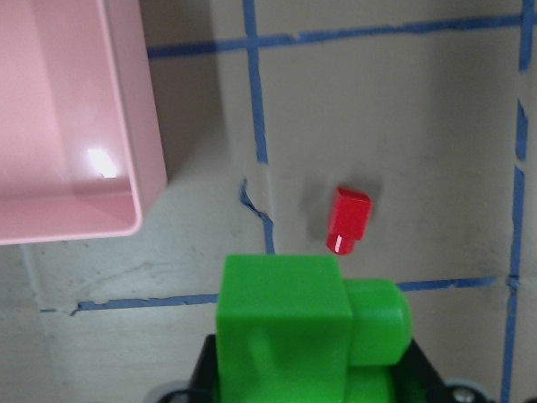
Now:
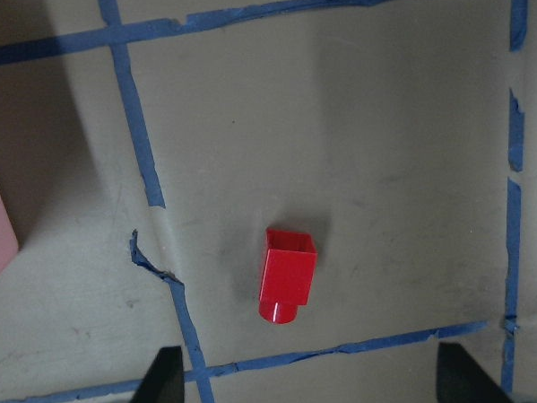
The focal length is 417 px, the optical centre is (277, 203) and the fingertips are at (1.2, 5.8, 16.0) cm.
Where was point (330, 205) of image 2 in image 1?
[382, 173]
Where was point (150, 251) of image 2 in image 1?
[253, 196]
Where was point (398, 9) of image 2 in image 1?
[440, 37]
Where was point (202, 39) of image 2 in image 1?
[307, 49]
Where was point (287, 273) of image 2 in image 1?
[349, 213]
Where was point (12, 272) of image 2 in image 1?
[157, 203]
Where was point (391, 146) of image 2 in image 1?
[429, 134]
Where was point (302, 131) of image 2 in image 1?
[367, 118]
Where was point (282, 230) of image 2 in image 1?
[347, 188]
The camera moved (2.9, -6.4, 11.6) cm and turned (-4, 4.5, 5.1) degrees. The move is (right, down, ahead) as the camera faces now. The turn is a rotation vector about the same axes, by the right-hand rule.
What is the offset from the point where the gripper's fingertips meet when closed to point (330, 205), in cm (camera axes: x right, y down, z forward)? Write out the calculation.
In image 1: (382, 173)
Lens distortion: small
Without the rotation = (382, 173) rotated by (4, -4.5, -5.1) degrees = (344, 137)
Disparity in y = 137 - 205 = -68 px
Pixels from centre = 137 - 203 = -66 px
Depth = (focal length * move down - pixels from centre * move ahead) / disparity = (417 * (-6.4) - (-66) * 11.6) / (-68) = (-2668.8 - (-765.6)) / (-68) = -1903.2 / (-68) = 28.0 cm
Right of the camera = (x - centre x) * depth / focal length = (330 - 277) * 28.0 / 417 = 3.6 cm
Down from the camera = (y - centre y) * depth / focal length = (205 - 203) * 28.0 / 417 = 0.1 cm
From the fingertips = (right, down, depth) - fingertips = (3.6, 0.1, 28.0) - (1.2, 5.8, 16.0) = (2.4, -5.7, 12.0) cm
If I closed now, would that point be between the fingertips? no
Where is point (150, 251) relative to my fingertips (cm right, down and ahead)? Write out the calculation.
In image 1: (253, 196)
Lens distortion: small
Without the rotation = (253, 196) rotated by (4, -4.5, -5.1) degrees = (218, 170)
Disparity in y = 170 - 251 = -81 px
Pixels from centre = 170 - 203 = -33 px
Depth = (focal length * move down - pixels from centre * move ahead) / disparity = (417 * (-6.4) - (-33) * 11.6) / (-81) = (-2668.8 - (-382.8)) / (-81) = -2286 / (-81) = 28.2 cm
Right of the camera = (x - centre x) * depth / focal length = (150 - 277) * 28.2 / 417 = -8.6 cm
Down from the camera = (y - centre y) * depth / focal length = (251 - 203) * 28.2 / 417 = 3.2 cm
From the fingertips = (right, down, depth) - fingertips = (-8.6, 3.2, 28.2) - (1.2, 5.8, 16.0) = (-9.8, -2.6, 12.2) cm
If I closed now, would that point be between the fingertips? no
